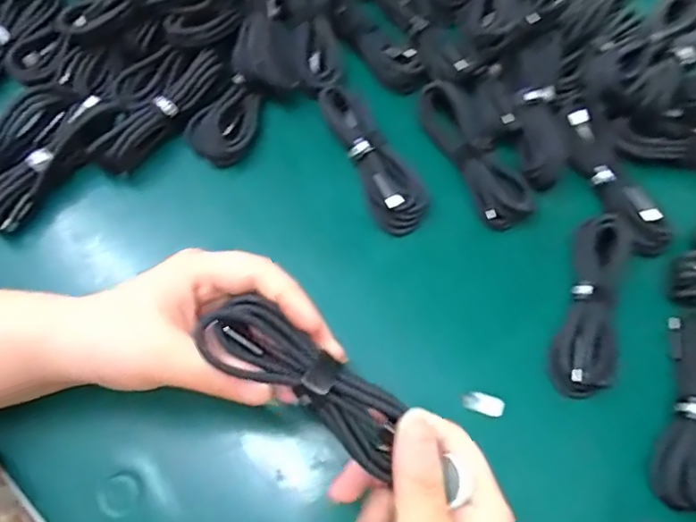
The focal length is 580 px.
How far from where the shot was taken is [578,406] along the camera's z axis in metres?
0.34

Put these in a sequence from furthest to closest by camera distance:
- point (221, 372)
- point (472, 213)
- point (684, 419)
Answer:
point (472, 213), point (684, 419), point (221, 372)

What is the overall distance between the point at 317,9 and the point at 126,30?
5.32 inches

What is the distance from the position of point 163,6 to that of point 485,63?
226 mm

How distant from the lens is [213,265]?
0.26 m

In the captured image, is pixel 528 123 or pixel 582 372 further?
pixel 528 123

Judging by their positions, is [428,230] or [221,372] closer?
[221,372]

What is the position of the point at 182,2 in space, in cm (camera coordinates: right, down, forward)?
(-11.3, -17.6, 39.3)

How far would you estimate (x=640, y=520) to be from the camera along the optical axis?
322mm

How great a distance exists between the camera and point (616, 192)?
371 mm

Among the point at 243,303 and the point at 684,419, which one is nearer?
the point at 243,303

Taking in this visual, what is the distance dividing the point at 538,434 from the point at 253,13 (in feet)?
1.09

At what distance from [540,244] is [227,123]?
0.726ft

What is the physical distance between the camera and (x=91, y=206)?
15.26 inches

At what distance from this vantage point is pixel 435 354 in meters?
0.36

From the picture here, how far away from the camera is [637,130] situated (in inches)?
15.14

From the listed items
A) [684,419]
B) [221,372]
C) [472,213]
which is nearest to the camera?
[221,372]

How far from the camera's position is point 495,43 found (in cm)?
40.2

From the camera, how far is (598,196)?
377 millimetres

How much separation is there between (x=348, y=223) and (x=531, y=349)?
0.459 ft

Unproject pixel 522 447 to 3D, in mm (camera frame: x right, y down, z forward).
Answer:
(104, 111, 344)

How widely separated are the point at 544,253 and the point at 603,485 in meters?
0.14

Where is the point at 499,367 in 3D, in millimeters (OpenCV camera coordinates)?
(93, 66, 355)
